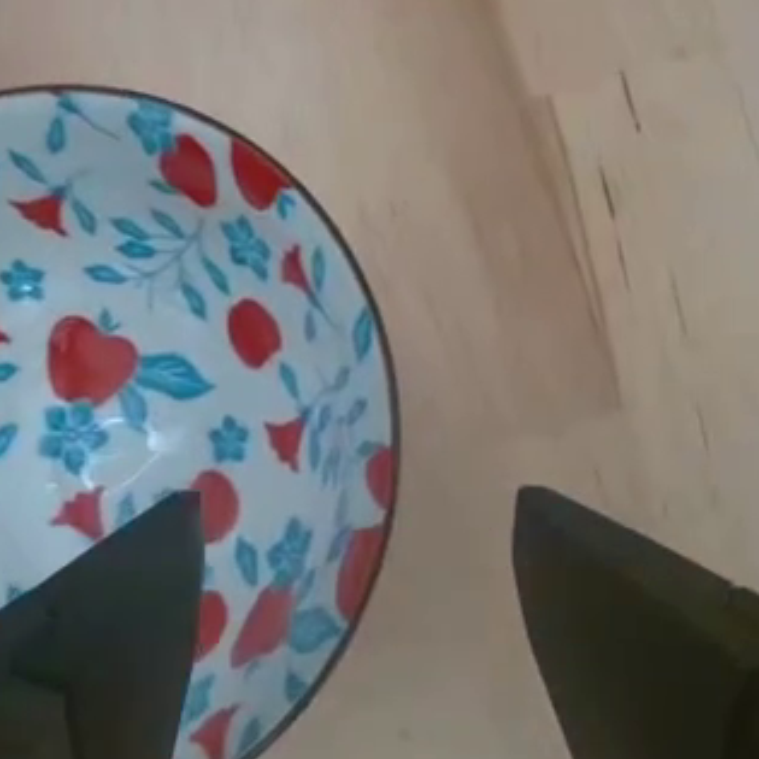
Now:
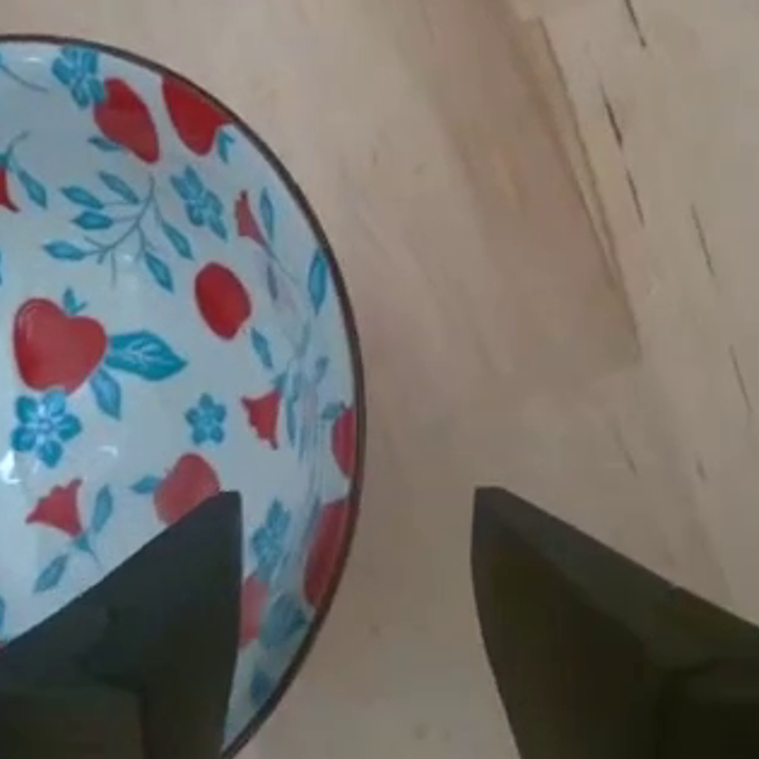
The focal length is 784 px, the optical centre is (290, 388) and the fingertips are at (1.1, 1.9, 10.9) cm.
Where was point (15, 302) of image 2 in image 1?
[53, 318]
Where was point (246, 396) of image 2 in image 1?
[270, 421]
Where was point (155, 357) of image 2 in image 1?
[182, 379]
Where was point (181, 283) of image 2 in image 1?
[215, 313]
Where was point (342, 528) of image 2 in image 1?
[375, 552]
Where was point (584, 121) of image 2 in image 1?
[582, 194]
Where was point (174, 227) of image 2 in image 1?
[215, 264]
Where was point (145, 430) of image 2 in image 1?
[168, 445]
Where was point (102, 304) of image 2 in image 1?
[135, 326]
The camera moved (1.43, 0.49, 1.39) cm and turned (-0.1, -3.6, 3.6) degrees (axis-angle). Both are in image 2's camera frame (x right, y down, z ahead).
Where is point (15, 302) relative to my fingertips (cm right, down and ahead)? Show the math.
Same point in image 1: (53, 318)
Lens distortion: small
Without the rotation = (53, 318) rotated by (0.1, 3.6, -3.6) degrees = (102, 331)
Parallax in x = 102 - 15 = 87 px
Pixels from centre = 102 - 290 = -188 px
Depth = (focal length · move right - pixels from centre · move ahead) / parallax = (784 · 1.43 - (-188) · 1.39) / 87 = (1121.12 - (-261.32)) / 87 = 1382.44 / 87 = 15.9 cm
Right of the camera = (x - centre x) · depth / focal length = (15 - 290) · 15.9 / 784 = -5.6 cm
Down from the camera = (y - centre y) · depth / focal length = (302 - 388) · 15.9 / 784 = -1.7 cm
Offset = (right, down, depth) - fingertips = (-5.6, -1.7, 15.9) - (1.1, 1.9, 10.9) = (-6.7, -3.6, 5.0) cm
Between the fingers? no
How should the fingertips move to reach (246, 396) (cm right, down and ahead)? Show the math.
Same point in image 1: (270, 421)
Lens distortion: small
Without the rotation = (270, 421) rotated by (0.1, 3.6, -3.6) degrees = (321, 419)
Parallax in x = 321 - 246 = 75 px
Pixels from centre = 321 - 290 = 31 px
Depth = (focal length · move right - pixels from centre · move ahead) / parallax = (784 · 1.43 - 31 · 1.39) / 75 = (1121.12 - 43.09) / 75 = 1078.03 / 75 = 14.4 cm
Right of the camera = (x - centre x) · depth / focal length = (246 - 290) · 14.4 / 784 = -0.8 cm
Down from the camera = (y - centre y) · depth / focal length = (396 - 388) · 14.4 / 784 = 0.1 cm
Offset = (right, down, depth) - fingertips = (-0.8, 0.1, 14.4) - (1.1, 1.9, 10.9) = (-1.9, -1.8, 3.5) cm
Between the fingers? no
